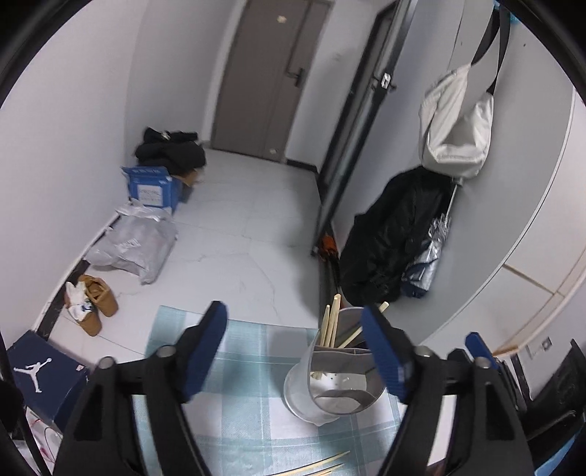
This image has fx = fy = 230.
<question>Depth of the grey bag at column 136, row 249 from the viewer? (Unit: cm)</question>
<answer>It's roughly 76.2 centimetres from the lens.</answer>
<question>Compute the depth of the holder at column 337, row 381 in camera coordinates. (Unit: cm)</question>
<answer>Somewhere near 27.5 centimetres.</answer>
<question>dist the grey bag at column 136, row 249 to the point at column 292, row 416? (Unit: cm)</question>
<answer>About 83.9 centimetres apart.</answer>
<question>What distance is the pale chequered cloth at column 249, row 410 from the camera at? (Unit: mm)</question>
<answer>Its depth is about 269 millimetres.</answer>
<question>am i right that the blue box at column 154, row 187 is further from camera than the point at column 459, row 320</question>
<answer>Yep</answer>
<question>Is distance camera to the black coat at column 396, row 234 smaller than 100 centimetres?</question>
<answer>Yep</answer>
